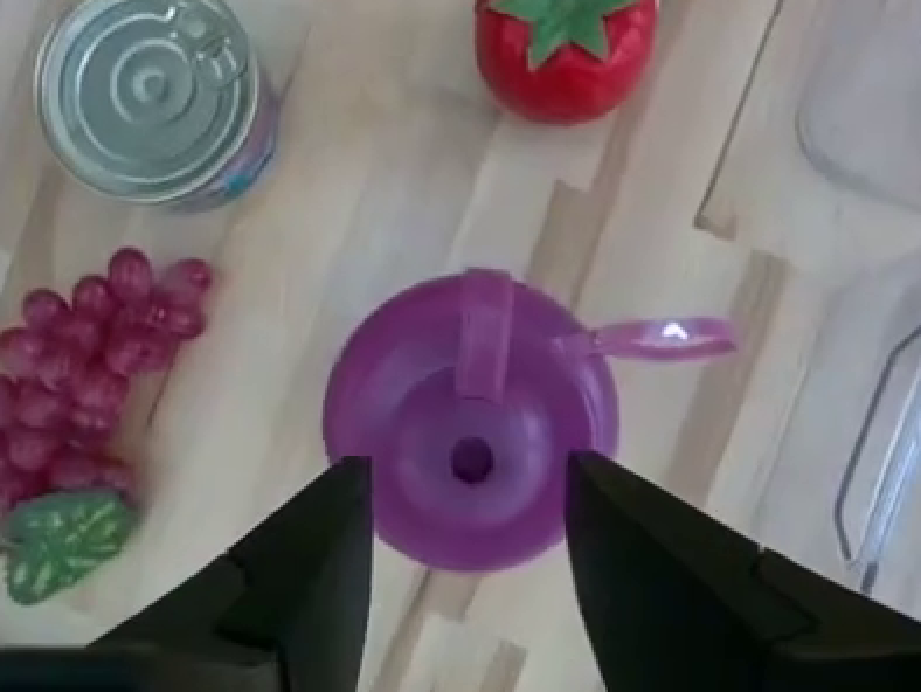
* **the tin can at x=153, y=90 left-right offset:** 0.11 m left.
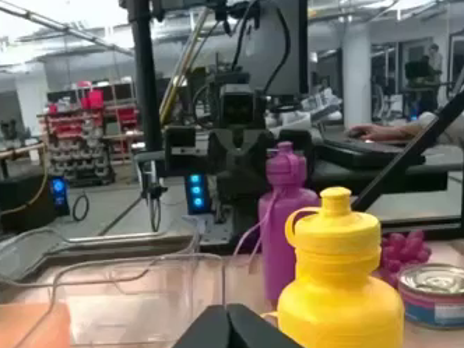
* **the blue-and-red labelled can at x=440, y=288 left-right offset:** 0.25 m right.
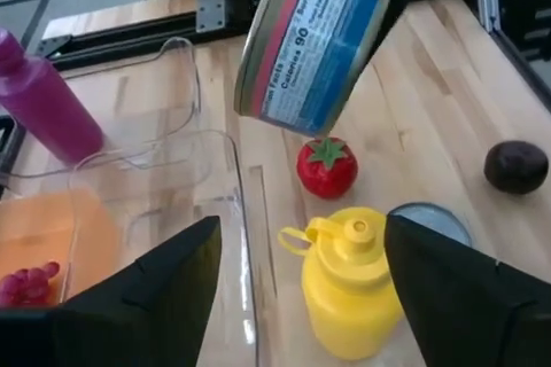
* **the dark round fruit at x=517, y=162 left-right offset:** 0.23 m right.
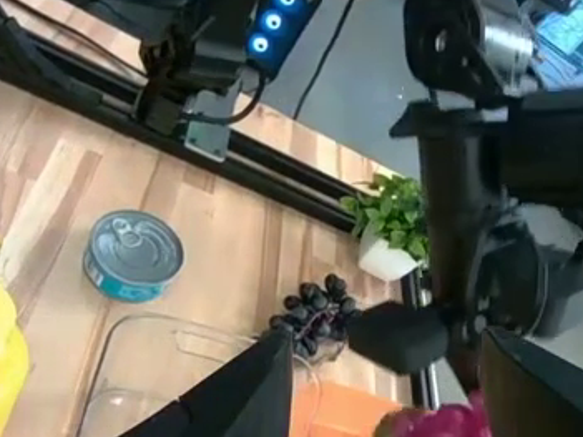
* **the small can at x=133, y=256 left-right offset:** 0.21 m left.
